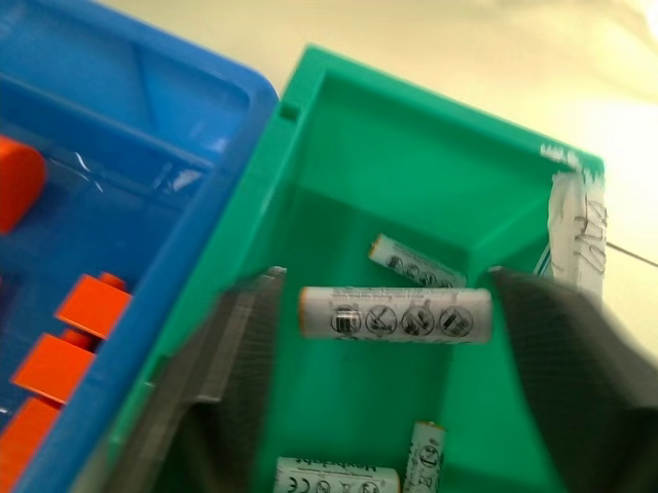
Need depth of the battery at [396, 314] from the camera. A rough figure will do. 4 inches
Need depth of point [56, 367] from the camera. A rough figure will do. 6 inches
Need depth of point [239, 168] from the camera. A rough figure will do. 6 inches
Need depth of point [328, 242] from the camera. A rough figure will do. 8 inches
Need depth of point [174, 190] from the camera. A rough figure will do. 8 inches
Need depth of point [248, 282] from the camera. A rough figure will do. 4 inches
